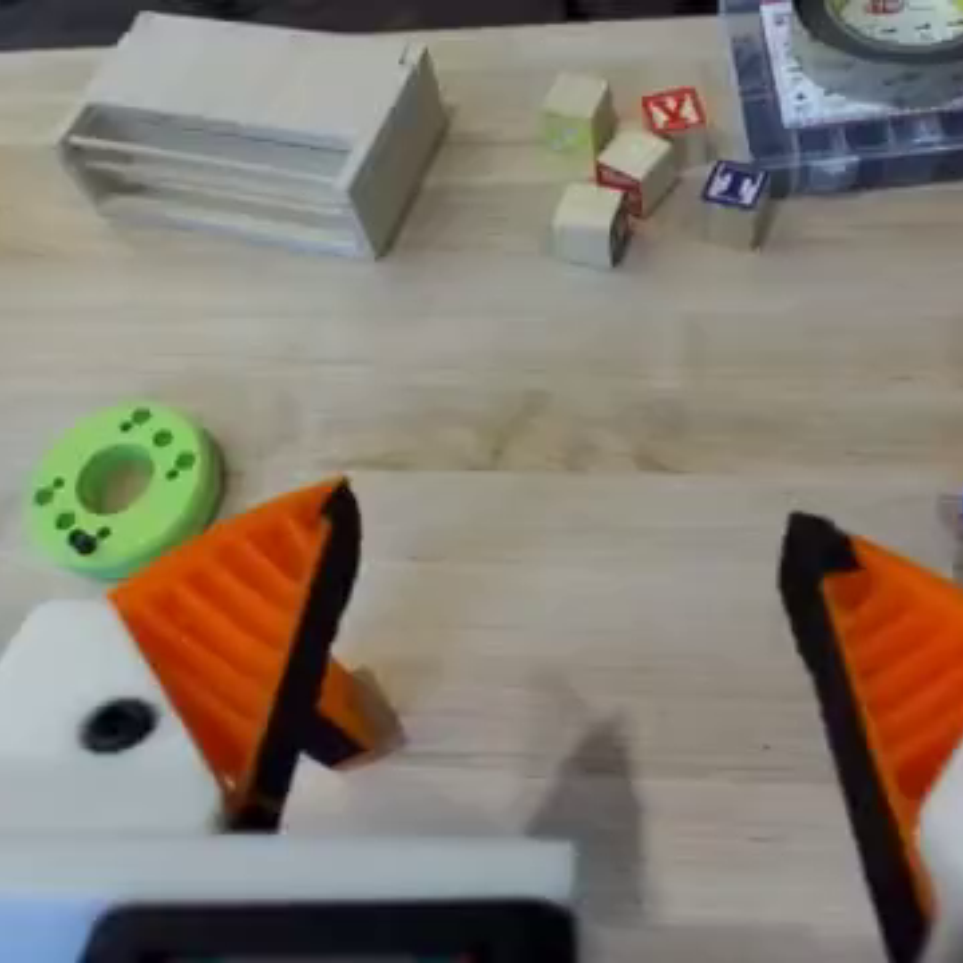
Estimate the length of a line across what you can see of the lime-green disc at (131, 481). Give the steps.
True span ≈ 8.9 cm
Opposite edges: (36, 541), (207, 435)
Span in pixels = sqrt((207 - 36)^2 + (541 - 435)^2) = 201 px
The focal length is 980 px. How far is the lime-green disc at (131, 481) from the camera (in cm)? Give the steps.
Depth = focal length * true span / span in pixels = 980 * 8.9 / 201 = 43.4 cm
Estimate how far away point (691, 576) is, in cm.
42.7
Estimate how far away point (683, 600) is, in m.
0.422
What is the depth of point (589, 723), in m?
0.401
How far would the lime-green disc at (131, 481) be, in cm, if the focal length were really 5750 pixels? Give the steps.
Depth = focal length * true span / span in pixels = 5750 * 8.9 / 201 = 254.6 cm
